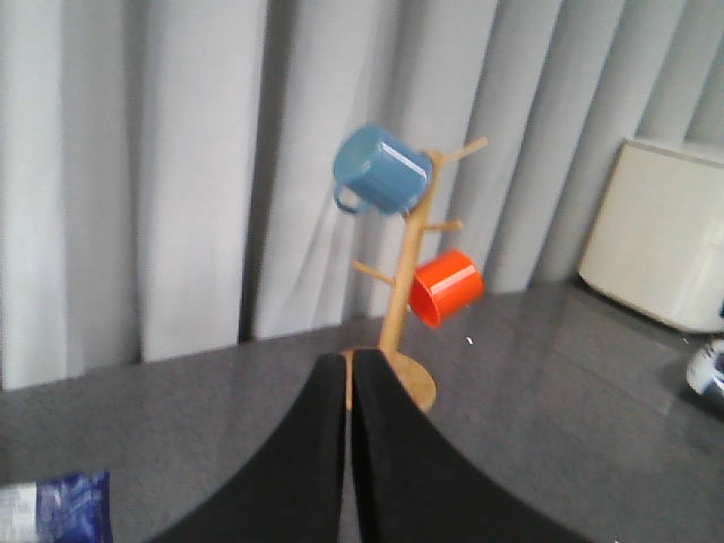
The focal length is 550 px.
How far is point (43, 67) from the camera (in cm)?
43.5
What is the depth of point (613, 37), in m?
0.83
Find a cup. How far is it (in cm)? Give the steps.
Location: (376, 166)
Edge pixels: (334, 168), (431, 171)
Span in pixels = sqrt((431 - 334)**2 + (171 - 168)**2) = 97 px
Real span ~ 9.1 cm
Depth = focal length * real span / span in pixels = 550 * 9.1 / 97 = 51.6 cm
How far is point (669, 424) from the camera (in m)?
0.64
